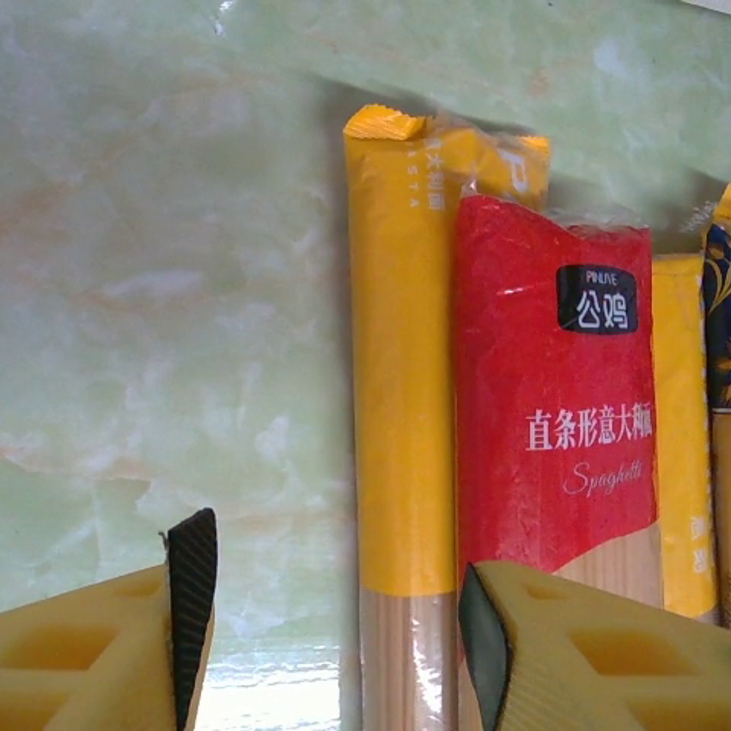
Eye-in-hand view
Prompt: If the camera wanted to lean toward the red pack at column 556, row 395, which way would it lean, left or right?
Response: right

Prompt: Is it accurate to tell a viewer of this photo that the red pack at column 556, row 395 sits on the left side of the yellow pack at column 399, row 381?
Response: no

